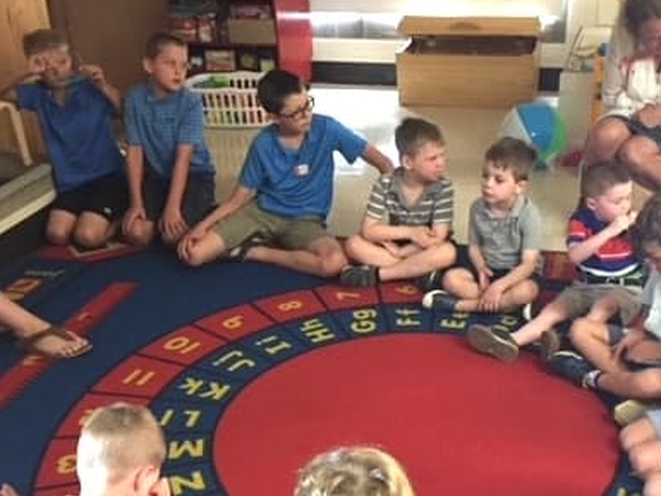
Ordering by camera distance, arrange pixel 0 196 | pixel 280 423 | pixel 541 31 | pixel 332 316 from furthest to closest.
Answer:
pixel 541 31 > pixel 0 196 > pixel 332 316 > pixel 280 423

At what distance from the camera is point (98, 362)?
2.85 meters

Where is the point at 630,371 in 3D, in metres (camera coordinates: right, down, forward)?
(0.84, 0.34, 2.55)

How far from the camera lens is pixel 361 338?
2.90 metres

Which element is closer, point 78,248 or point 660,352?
point 660,352

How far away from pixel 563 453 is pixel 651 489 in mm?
300

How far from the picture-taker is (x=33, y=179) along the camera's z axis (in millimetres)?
3787

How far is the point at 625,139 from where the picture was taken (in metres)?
3.37

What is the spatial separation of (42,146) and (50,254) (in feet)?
2.08

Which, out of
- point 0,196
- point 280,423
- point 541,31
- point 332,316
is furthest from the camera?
point 541,31

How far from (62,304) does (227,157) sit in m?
1.66

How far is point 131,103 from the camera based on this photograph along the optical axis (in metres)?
3.72

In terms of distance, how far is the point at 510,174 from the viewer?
2897 mm

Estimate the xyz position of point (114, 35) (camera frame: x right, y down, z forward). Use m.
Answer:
(-1.08, -1.06, 4.86)

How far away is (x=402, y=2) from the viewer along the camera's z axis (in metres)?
5.67

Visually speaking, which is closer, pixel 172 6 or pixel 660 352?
pixel 660 352

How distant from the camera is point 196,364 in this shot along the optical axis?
279 cm

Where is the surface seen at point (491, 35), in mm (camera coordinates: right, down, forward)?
(912, -1198, 5308)

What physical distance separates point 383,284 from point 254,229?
0.58 meters

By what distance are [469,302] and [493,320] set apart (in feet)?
0.34

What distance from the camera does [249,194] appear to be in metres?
3.54

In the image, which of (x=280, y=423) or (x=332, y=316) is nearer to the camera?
(x=280, y=423)

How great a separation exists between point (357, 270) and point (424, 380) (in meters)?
0.68
